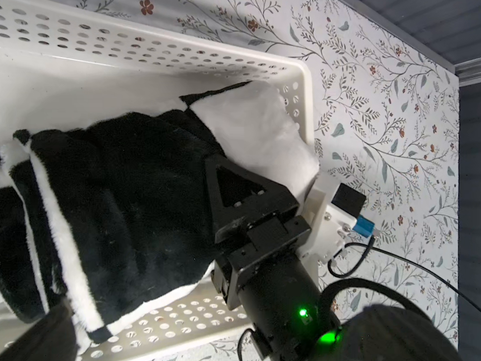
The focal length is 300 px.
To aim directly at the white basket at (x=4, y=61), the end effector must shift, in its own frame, up.
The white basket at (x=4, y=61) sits 28.5 centimeters from the gripper's fingertips.
